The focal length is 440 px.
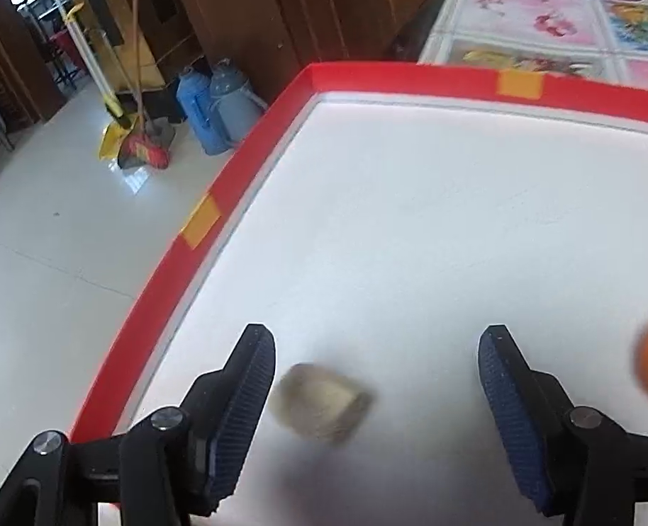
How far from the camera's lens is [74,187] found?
1983 mm

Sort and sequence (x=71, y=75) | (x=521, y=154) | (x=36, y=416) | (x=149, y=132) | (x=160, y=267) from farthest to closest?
(x=71, y=75)
(x=149, y=132)
(x=36, y=416)
(x=521, y=154)
(x=160, y=267)

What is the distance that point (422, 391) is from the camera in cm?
15.1

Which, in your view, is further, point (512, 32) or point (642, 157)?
point (512, 32)

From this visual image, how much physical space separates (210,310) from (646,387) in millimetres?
187

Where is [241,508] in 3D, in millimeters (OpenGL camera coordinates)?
(-32, -91, -141)

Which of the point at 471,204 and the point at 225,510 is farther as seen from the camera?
the point at 471,204

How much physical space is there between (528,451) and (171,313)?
160mm

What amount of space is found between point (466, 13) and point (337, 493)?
1.279 ft

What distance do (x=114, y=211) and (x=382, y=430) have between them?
184.7 cm

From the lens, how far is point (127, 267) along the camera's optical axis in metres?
1.482

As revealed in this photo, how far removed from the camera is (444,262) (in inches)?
7.17

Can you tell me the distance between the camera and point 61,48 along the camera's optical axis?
2.924 metres

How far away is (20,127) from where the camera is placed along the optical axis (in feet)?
9.858

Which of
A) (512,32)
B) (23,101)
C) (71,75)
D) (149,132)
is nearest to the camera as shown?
(512,32)

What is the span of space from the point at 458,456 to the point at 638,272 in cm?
11.1

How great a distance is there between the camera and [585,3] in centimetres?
32.8

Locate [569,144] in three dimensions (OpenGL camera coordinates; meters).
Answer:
(0.135, 0.064, -0.208)

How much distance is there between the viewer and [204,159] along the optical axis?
1751mm

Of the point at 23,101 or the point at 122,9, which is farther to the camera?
the point at 23,101

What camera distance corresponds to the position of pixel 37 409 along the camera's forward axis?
1.190 meters

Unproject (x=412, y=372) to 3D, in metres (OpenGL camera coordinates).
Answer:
(0.032, -0.041, -0.157)

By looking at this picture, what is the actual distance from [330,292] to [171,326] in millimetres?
75
